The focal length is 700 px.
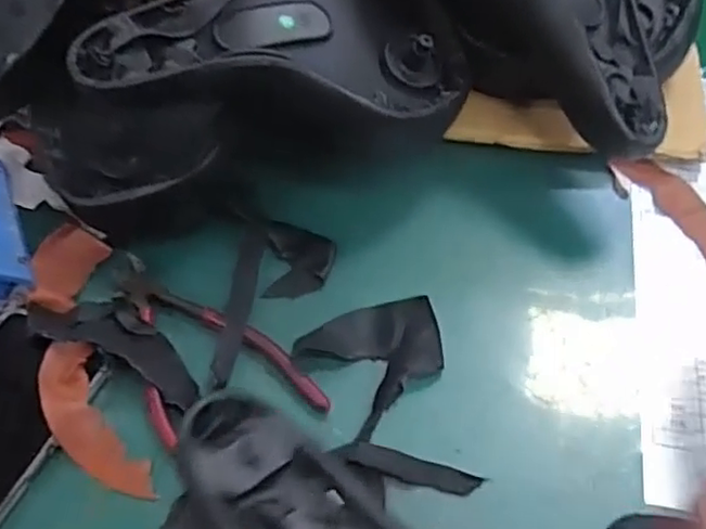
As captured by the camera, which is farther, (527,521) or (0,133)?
(0,133)

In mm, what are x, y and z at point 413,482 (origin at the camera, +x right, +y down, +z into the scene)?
(34, 121, 380)

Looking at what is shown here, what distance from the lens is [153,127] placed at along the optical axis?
0.45 m

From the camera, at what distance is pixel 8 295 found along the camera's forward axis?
1.483 feet

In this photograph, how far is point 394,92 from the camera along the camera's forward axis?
0.45 meters

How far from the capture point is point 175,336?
0.43 m

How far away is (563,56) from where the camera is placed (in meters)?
0.44

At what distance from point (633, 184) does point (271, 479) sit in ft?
1.14

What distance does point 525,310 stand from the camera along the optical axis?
44.5 cm

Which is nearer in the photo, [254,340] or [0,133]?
[254,340]

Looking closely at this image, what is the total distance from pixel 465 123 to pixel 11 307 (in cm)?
33.9

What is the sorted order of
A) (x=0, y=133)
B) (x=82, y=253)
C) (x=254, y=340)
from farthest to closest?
(x=0, y=133) > (x=82, y=253) > (x=254, y=340)

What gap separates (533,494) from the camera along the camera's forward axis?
37.4 centimetres

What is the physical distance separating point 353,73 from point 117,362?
235 mm

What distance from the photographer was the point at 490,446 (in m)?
0.39

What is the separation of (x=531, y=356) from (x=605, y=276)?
0.264ft

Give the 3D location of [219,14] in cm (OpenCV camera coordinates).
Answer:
(-8.3, -15.5, 43.8)

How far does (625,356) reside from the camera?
1.379ft

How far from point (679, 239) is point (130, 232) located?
374 mm

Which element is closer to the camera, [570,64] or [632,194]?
[570,64]

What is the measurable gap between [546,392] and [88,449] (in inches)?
10.59

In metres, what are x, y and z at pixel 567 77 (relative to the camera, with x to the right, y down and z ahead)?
(0.134, -0.116, 0.438)

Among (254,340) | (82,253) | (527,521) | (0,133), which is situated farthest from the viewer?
(0,133)
